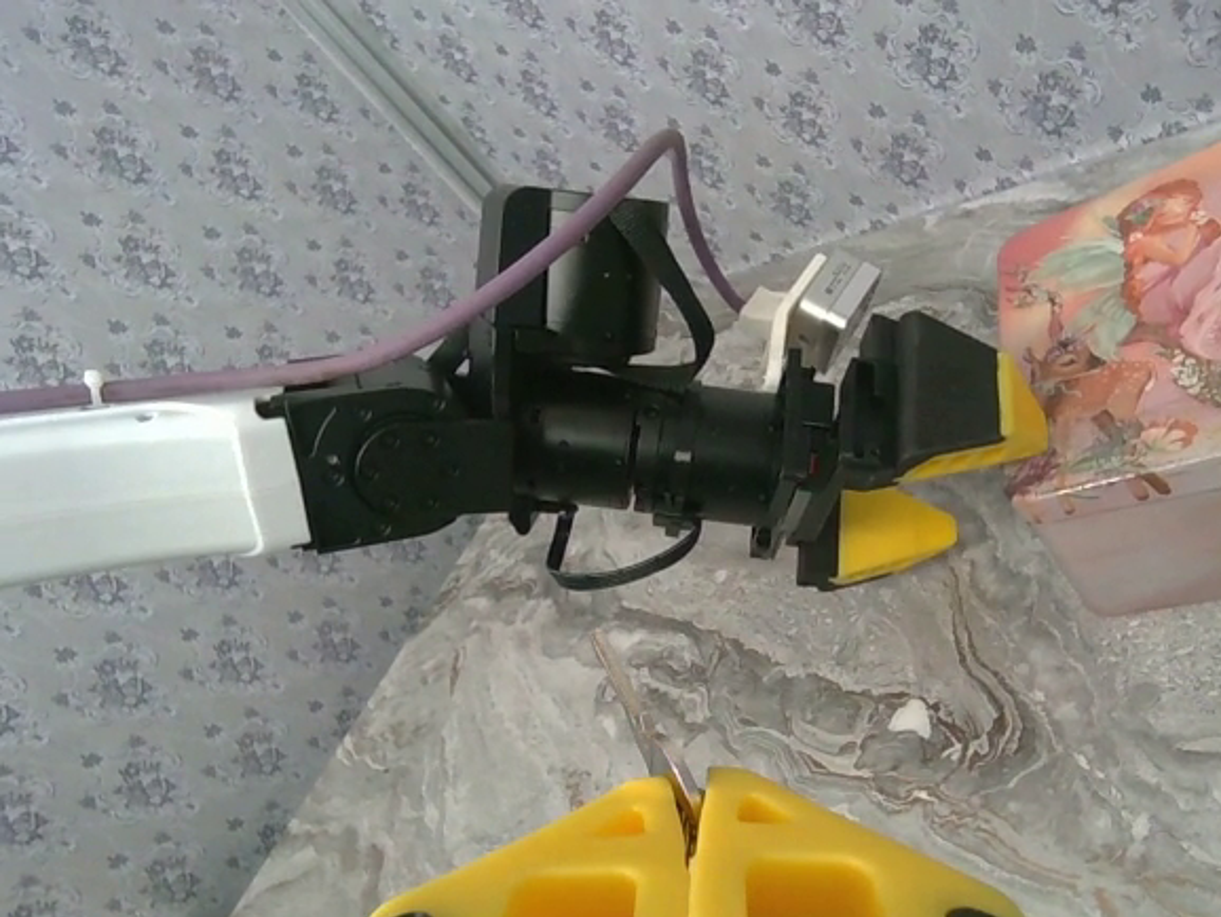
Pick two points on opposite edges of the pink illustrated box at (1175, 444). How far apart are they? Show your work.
Actual size ≈ 18.4 cm
Edge pixels: (1175, 165), (1175, 603)
Size in pixels = 603 - 165 = 438 px
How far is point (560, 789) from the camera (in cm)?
49.6
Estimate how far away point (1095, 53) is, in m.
0.50
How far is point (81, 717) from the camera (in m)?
0.63
